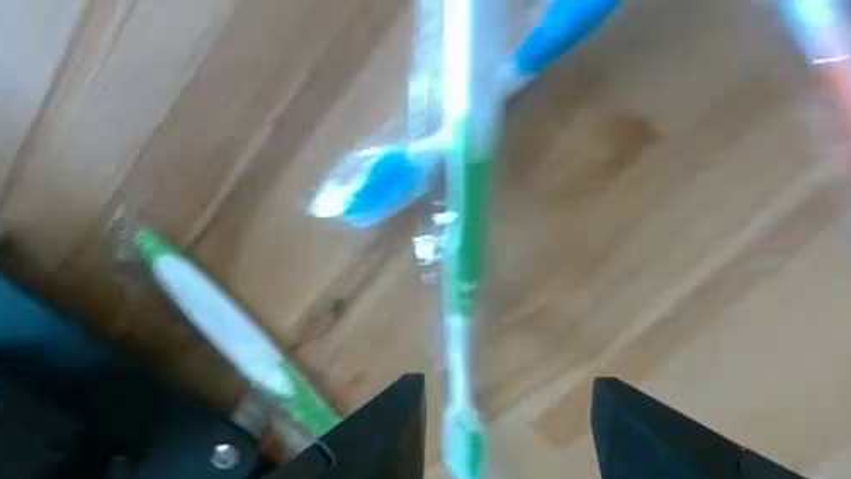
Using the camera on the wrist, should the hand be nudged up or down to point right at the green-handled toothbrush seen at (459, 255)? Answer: For the jaws to point directly at the green-handled toothbrush seen at (459, 255), the camera frame direction is up.
